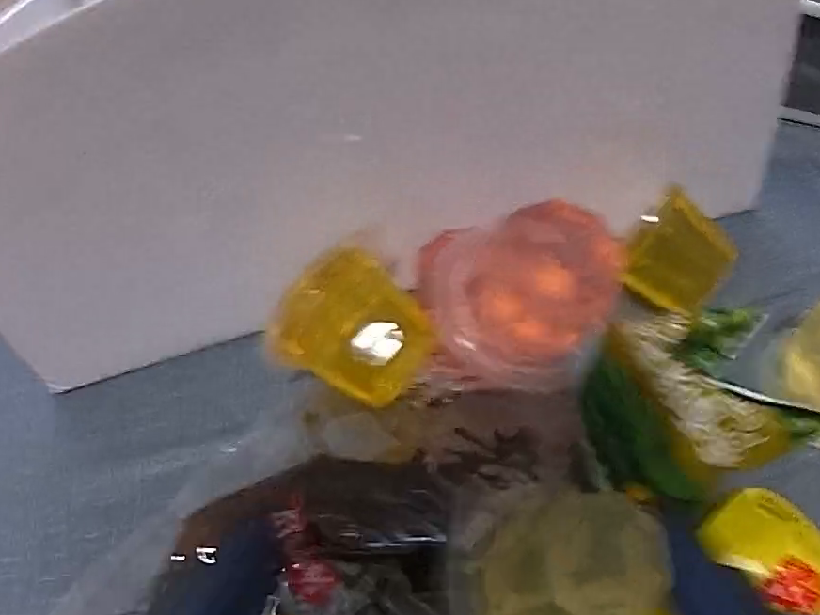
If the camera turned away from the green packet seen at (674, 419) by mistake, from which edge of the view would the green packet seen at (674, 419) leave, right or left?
Right.
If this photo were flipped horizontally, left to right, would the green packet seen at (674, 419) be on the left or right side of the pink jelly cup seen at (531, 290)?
Left.
